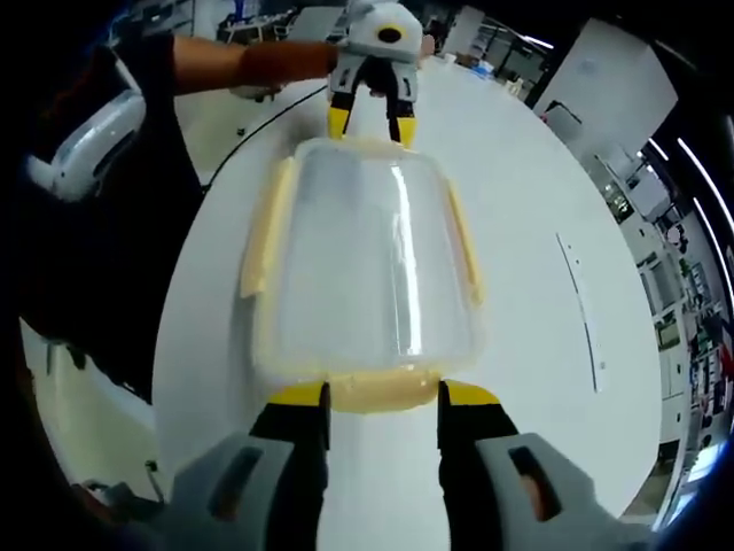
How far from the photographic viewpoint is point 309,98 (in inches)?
15.56

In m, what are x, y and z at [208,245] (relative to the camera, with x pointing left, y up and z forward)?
(0.185, 0.037, 0.211)

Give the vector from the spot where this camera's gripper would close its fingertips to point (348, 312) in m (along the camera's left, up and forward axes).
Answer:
(0.039, 0.026, 0.077)

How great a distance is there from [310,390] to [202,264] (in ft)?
0.65

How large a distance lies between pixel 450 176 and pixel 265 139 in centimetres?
30.2

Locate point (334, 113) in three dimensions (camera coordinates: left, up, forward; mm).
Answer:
(45, 164, 194)

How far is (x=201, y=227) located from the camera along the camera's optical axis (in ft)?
0.71

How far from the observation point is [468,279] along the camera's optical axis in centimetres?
17.6

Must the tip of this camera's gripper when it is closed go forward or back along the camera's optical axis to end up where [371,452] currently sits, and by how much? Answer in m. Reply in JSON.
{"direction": "forward", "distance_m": 0.037}

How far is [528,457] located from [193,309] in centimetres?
26.1

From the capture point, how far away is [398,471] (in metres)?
0.16

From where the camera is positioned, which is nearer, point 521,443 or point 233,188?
point 521,443

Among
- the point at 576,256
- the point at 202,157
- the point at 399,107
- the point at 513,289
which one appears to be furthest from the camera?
the point at 202,157

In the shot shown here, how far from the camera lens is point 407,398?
0.12m

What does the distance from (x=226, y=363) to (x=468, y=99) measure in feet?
3.14

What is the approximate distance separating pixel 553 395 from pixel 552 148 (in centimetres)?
92.2

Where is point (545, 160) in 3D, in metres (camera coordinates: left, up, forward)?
(-0.513, 0.369, 0.552)

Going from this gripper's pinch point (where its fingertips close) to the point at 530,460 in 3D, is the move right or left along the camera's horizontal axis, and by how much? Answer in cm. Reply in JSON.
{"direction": "right", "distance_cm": 3.2}

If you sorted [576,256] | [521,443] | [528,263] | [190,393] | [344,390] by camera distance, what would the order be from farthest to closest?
1. [576,256]
2. [528,263]
3. [190,393]
4. [344,390]
5. [521,443]

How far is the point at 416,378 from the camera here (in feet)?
0.41

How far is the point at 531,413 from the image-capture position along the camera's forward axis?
0.674 ft

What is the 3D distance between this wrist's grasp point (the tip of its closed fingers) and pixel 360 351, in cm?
7.4

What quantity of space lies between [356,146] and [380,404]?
21.7cm

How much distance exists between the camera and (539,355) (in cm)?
24.2

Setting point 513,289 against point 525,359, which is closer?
point 525,359

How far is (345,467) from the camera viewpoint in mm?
154
